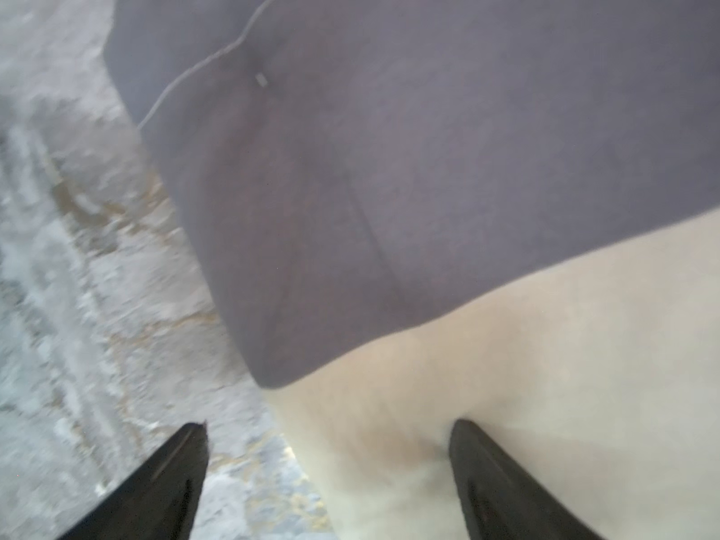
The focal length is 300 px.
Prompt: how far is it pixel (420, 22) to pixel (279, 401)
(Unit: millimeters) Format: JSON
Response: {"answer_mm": 117}

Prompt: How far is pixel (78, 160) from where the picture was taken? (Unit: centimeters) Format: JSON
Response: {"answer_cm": 9.9}

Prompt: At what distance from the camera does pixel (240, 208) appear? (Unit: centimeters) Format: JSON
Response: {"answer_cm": 9.6}

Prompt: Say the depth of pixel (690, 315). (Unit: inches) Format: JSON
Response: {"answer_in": 3.3}

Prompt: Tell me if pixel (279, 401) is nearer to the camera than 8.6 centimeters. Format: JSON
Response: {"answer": false}

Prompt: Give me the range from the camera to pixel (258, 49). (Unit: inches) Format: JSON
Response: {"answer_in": 3.3}

